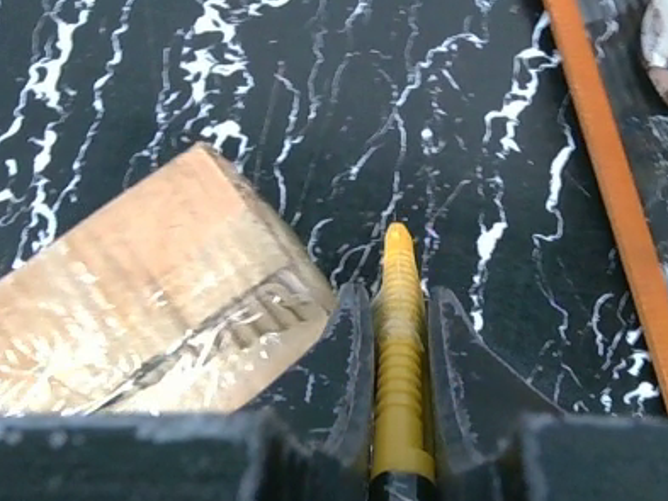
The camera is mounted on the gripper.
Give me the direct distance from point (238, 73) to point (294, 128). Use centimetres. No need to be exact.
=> 6 centimetres.
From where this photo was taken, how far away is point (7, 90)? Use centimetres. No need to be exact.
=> 48 centimetres.
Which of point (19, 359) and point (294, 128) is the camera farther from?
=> Point (294, 128).
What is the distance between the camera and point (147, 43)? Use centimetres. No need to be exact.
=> 48 centimetres.
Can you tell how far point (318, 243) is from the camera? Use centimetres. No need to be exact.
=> 44 centimetres.
